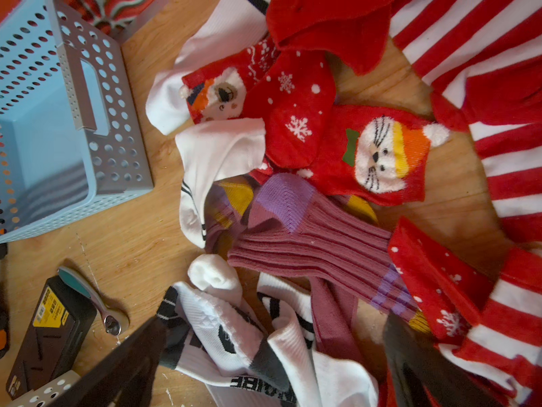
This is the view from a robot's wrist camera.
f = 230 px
Point [483, 90] is how far from the camera? (in cm) Return JSON.
=> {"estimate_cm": 15.6}
What's the additional depth of point [25, 270] compared with point [443, 20]? (in cm) Return JSON.
=> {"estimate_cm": 24.5}
Point [108, 168] — depth? (in cm) Return JSON.
=> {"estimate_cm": 24.1}
I want to know how far point [286, 243] is from the camera. (in cm) Return JSON.
=> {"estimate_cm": 18.5}
Give the depth of point [109, 298] relative to the camera. (in cm) Return JSON.
=> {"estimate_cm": 34.5}
What's the range from the camera to point [464, 96]? (in cm) Return JSON.
=> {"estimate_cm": 16.4}
